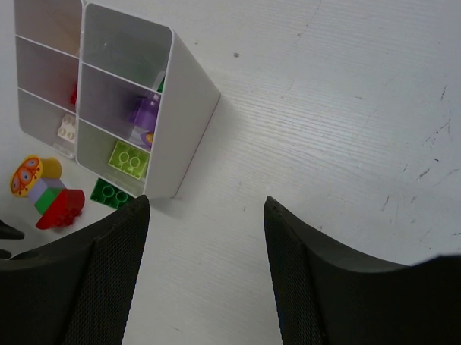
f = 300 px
Query: Suppose a hand presses on the camera-view right side of the red lego @ [67, 207] and shoves it sideways; will the red lego @ [67, 207] go toward the gripper or away from the gripper?
Result: away from the gripper
Query: Seen from the camera, to align the gripper with the red lego @ [67, 207], should I move the gripper left or right?
Result: left
